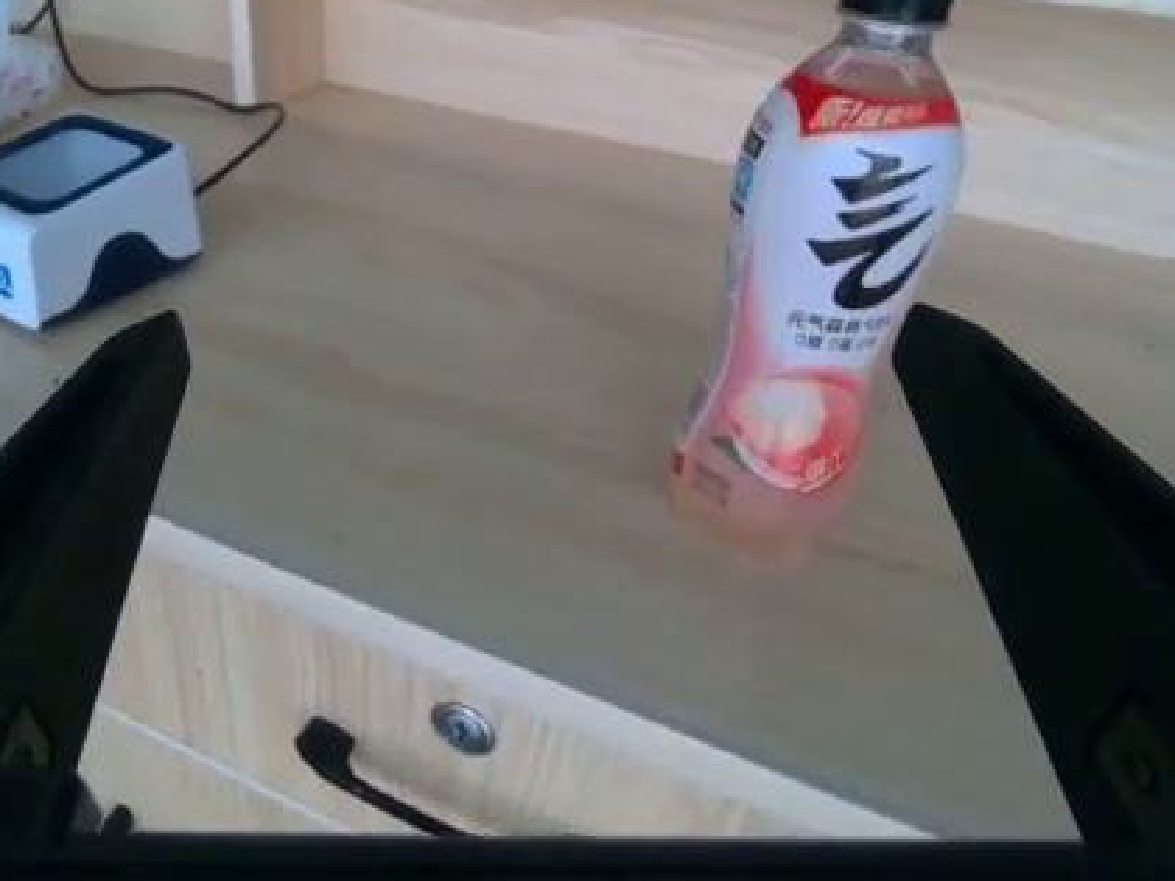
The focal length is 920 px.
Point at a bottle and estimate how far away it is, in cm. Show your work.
Pixel: (849, 172)
Endpoints: (731, 206), (921, 275)
Span in the image = sqrt((921 - 731)^2 + (275 - 206)^2) = 202 px
Actual span ≈ 5.7 cm
Depth = focal length * actual span / span in the image = 920 * 5.7 / 202 = 26.0 cm
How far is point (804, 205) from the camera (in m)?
0.25
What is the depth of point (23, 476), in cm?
8.7
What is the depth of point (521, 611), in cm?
30.4
